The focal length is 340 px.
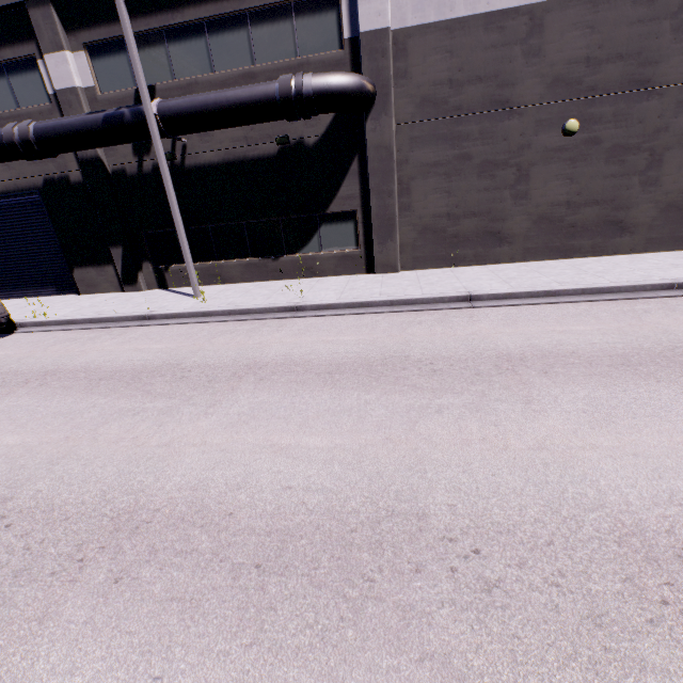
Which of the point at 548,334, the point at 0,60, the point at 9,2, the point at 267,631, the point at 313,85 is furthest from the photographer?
the point at 0,60

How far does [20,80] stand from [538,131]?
60.9 ft

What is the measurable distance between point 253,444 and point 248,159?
37.6 feet

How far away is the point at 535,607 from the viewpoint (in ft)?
8.45

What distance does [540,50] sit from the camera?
10.3 m

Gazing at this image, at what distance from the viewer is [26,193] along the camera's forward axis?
14.3 m

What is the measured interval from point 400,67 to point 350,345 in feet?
31.3

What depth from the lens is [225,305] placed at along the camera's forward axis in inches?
437

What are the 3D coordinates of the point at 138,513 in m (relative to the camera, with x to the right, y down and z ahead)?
(-2.26, 1.92, 3.80)

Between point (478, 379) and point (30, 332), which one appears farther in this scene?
point (30, 332)

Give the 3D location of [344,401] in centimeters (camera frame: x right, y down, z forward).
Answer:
(4, 97, 552)

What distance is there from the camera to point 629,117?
34.8 feet

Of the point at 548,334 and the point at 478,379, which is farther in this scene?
the point at 548,334

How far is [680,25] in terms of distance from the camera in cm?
966

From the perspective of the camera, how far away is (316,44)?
36.3 ft

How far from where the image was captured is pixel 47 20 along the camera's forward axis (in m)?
11.5

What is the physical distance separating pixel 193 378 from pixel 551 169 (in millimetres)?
12725

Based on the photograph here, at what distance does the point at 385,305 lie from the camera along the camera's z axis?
988 centimetres

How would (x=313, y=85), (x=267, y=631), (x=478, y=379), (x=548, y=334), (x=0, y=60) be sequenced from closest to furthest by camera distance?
1. (x=267, y=631)
2. (x=478, y=379)
3. (x=548, y=334)
4. (x=313, y=85)
5. (x=0, y=60)

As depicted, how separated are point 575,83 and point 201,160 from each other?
41.6 ft

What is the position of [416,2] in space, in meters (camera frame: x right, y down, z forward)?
(2.25, -10.15, 10.23)

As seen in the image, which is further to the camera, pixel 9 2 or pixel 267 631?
pixel 9 2

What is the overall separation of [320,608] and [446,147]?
509 inches
